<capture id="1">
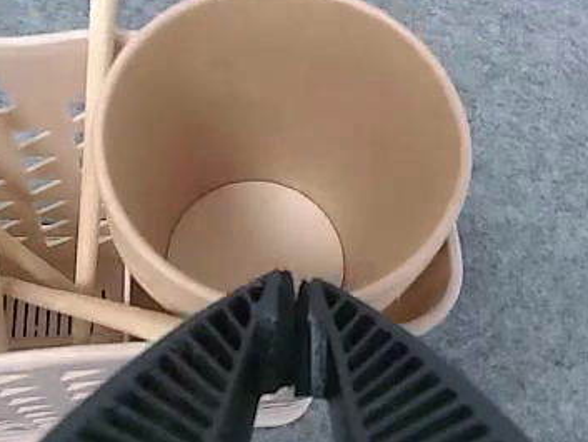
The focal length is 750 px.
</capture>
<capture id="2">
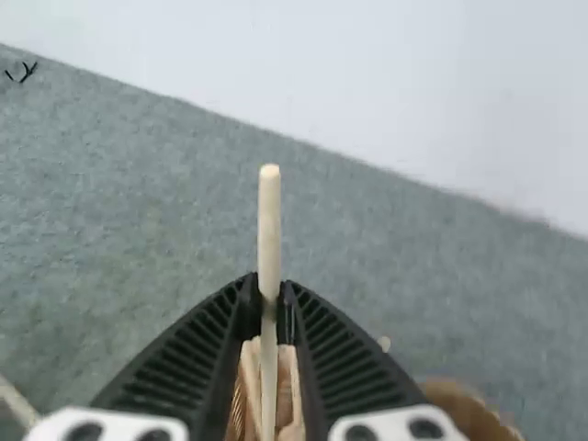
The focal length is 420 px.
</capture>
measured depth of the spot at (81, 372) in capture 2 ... 36 cm.
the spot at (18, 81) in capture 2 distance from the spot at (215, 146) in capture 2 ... 33 cm.
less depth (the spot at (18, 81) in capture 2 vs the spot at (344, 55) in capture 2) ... The spot at (344, 55) in capture 2.
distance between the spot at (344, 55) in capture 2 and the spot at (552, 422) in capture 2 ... 42 cm.
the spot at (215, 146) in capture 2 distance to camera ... 56 cm.
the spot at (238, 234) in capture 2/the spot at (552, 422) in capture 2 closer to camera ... The spot at (552, 422) in capture 2.
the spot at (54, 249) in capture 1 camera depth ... 27 cm.
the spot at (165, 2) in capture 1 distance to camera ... 37 cm.
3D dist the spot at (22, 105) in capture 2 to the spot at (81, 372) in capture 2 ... 42 cm.
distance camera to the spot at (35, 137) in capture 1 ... 21 cm.
